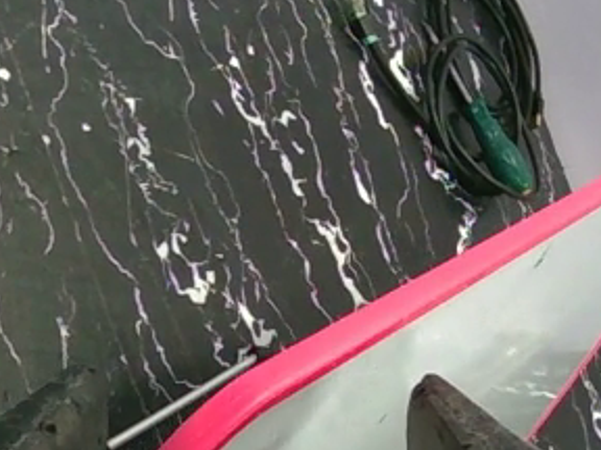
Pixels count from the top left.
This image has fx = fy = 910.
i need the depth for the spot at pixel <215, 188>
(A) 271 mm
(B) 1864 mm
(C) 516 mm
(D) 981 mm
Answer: (C)
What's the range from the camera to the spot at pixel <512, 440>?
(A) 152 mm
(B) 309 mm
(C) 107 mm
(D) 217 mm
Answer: (C)
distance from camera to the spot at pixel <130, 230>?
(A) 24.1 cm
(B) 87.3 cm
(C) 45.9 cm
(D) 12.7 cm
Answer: (C)
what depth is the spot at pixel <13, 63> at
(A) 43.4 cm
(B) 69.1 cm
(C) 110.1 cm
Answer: (A)
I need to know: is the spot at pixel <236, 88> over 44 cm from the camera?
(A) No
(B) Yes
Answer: (B)
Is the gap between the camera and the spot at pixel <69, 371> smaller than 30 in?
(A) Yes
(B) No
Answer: (A)
